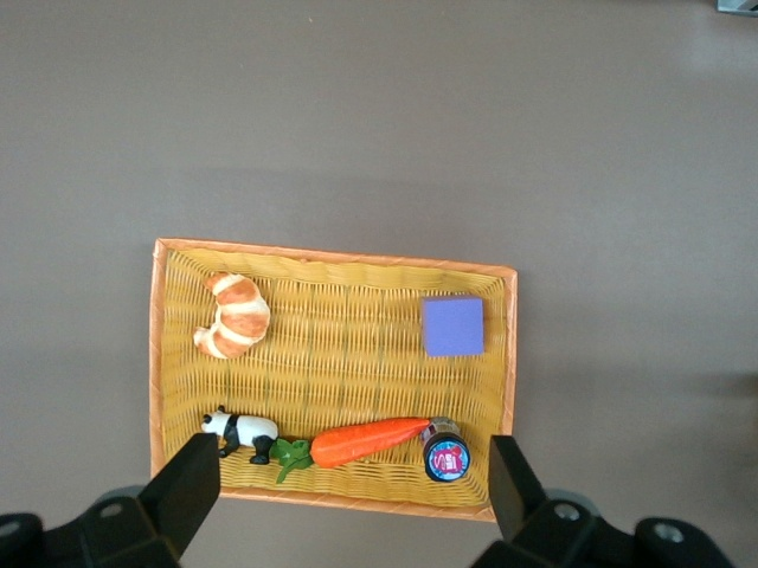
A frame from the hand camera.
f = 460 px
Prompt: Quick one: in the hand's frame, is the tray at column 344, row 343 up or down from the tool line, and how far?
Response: You'd move 0.038 metres down.

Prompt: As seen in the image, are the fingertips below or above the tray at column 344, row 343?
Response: In the image, the fingertips are below the tray at column 344, row 343.

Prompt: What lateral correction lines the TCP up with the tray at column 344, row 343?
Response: Probably 0.037 metres left.

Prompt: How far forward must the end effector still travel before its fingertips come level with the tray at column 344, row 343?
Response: Around 0.390 metres to go.

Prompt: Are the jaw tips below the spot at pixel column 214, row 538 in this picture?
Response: No.

